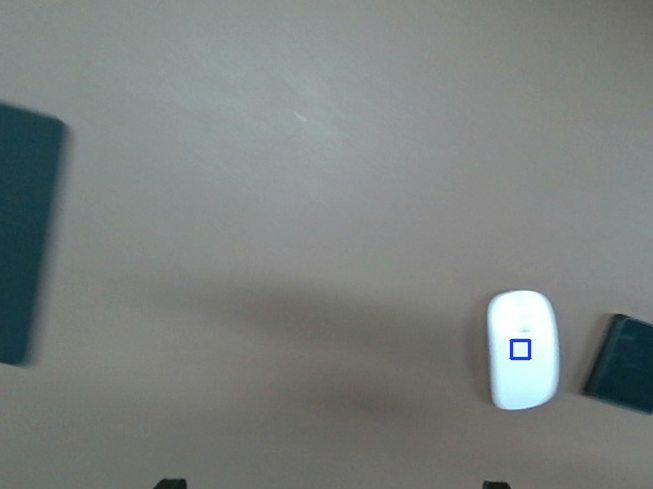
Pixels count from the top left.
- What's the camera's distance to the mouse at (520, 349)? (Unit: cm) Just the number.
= 45.3
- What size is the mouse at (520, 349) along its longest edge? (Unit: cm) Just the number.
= 11.2
